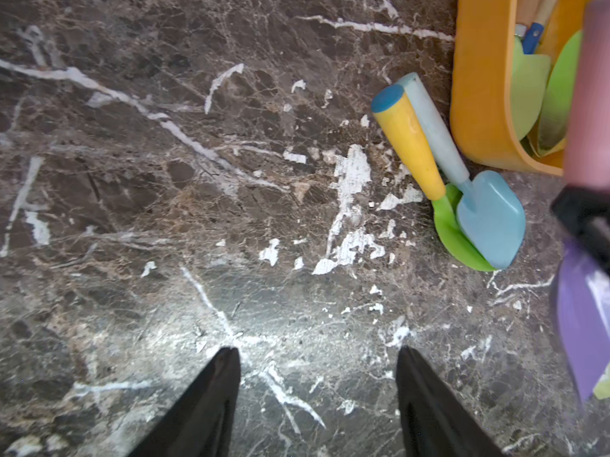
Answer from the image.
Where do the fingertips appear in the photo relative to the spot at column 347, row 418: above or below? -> Above
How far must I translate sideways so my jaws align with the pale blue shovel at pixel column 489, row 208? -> Right 16.7cm
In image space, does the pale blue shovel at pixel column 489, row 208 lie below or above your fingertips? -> Above
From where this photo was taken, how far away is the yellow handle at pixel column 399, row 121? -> 19.6cm
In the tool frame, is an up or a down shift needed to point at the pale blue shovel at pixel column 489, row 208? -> Down
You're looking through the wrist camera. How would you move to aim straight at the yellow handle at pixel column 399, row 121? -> Right 5.6cm and up 4.5cm
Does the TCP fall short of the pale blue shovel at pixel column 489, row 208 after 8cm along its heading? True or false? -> True
